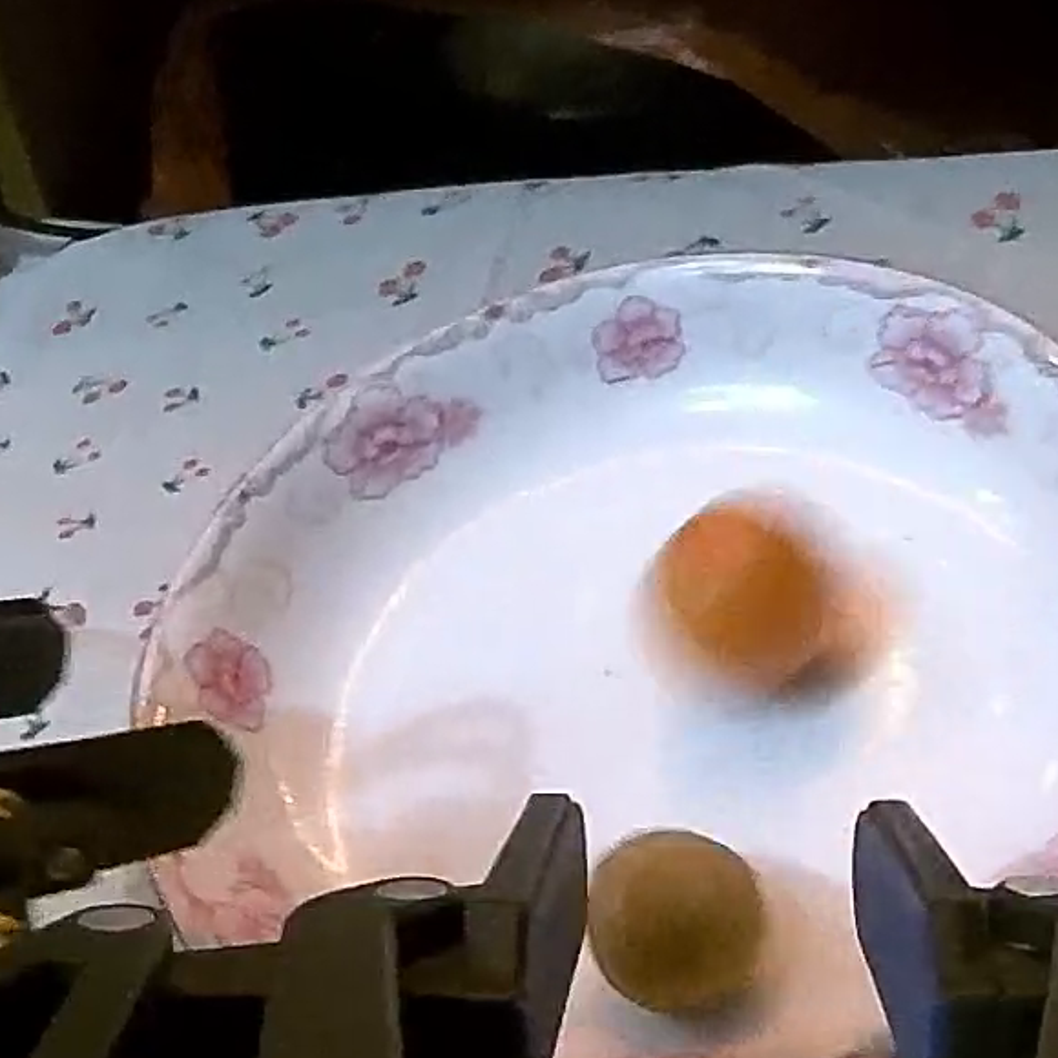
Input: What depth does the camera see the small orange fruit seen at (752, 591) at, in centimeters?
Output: 22.5 cm
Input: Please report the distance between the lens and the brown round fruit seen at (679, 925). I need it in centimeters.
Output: 18.4 cm
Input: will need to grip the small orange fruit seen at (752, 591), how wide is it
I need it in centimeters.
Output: 2.7 cm
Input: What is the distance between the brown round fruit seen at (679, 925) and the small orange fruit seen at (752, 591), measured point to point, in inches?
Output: 2.4 in
